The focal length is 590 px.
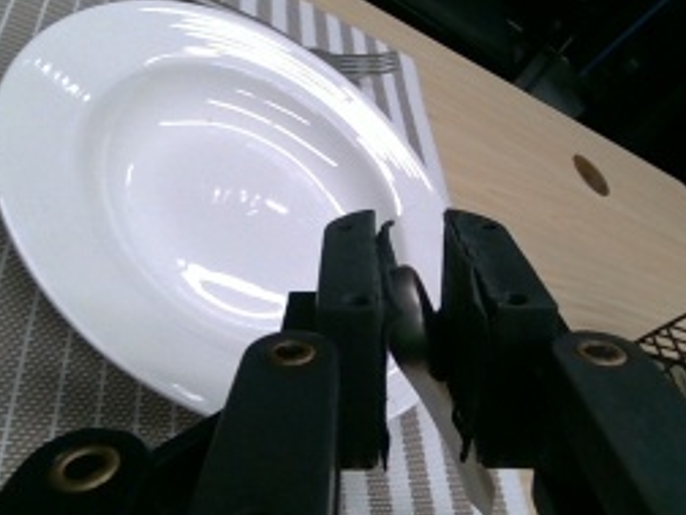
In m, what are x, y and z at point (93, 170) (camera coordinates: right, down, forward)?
(-0.094, -0.033, 0.225)

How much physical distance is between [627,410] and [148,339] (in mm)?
157

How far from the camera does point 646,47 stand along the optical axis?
2.203 metres

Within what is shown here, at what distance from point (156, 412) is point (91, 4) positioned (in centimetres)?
21.2

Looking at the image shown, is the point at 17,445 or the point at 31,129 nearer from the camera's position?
the point at 17,445

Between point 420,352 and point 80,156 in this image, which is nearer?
point 420,352

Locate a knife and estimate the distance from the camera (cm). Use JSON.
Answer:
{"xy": [409, 309], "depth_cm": 9.4}

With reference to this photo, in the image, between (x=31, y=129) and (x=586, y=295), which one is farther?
(x=586, y=295)

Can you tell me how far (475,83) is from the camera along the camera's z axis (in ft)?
1.696

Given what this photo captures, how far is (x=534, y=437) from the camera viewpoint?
0.081 m

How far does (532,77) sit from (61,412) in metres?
2.384

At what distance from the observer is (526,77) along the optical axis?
228.2 centimetres

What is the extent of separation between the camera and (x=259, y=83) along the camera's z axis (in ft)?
0.972

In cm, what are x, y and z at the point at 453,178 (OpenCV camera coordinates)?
(7.7, -5.5, 40.8)

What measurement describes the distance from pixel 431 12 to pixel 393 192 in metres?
0.921

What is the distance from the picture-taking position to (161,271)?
0.770ft

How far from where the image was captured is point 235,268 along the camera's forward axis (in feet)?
0.841

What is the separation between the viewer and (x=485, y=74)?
21.31 inches
